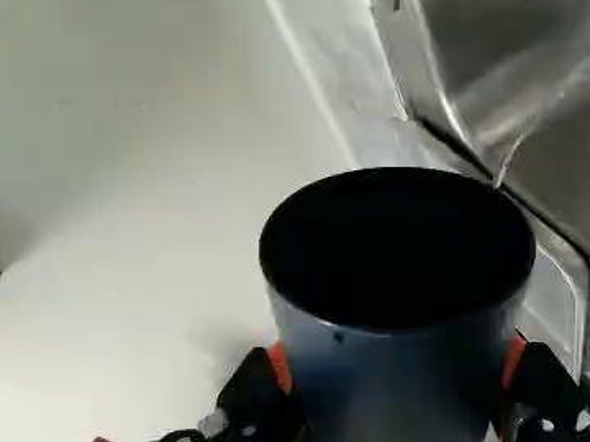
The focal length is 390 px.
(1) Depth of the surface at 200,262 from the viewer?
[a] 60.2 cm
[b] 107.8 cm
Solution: a
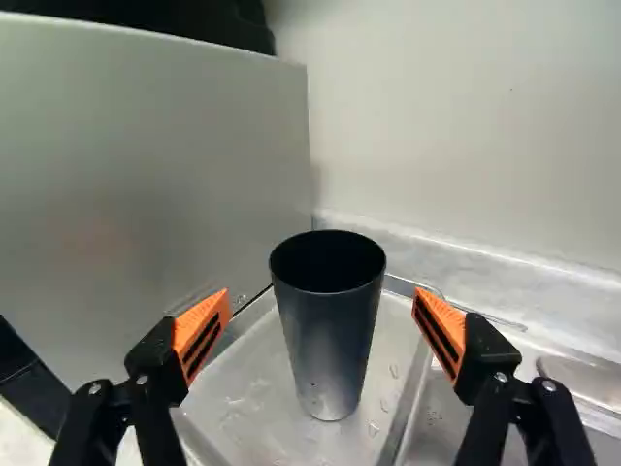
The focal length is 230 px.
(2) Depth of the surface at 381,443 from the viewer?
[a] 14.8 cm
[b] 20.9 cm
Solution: b
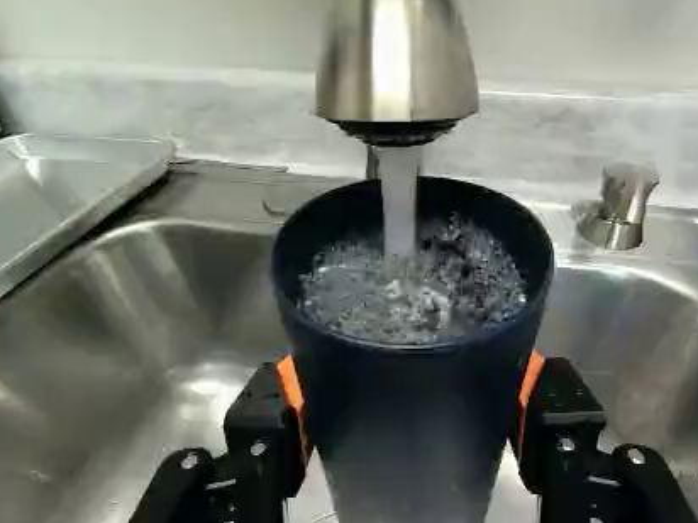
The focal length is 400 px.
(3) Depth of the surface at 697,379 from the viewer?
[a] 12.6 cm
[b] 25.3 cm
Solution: b
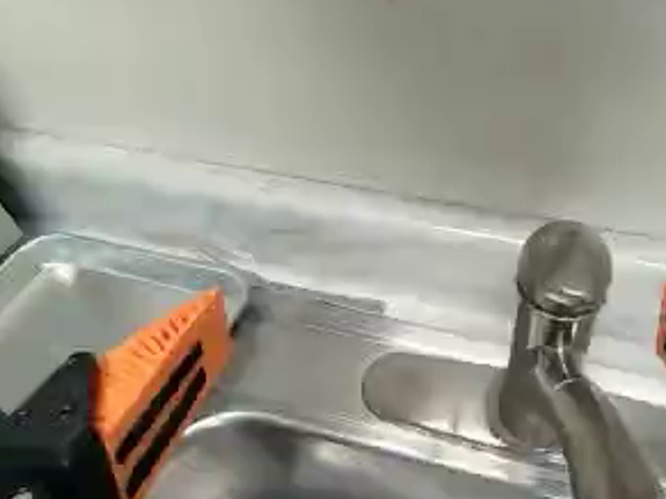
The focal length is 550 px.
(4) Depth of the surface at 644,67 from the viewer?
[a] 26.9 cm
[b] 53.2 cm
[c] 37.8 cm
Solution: a
